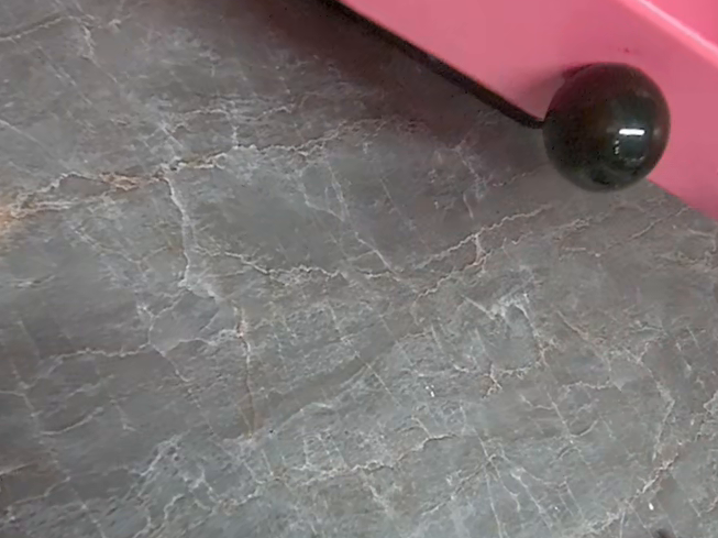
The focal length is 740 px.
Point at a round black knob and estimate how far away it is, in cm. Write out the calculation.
Location: (609, 119)
Opposite edges: (553, 100), (661, 154)
Size in pixels = √((661 − 553)² + (154 − 100)²) = 121 px
Actual size ≈ 2.9 cm
Distance from the camera = focal length × actual size ÷ size in pixels = 740 × 2.9 ÷ 121 = 17.7 cm
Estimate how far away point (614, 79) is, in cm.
18.2
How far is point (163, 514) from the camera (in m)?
0.219
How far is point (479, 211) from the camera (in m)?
0.334
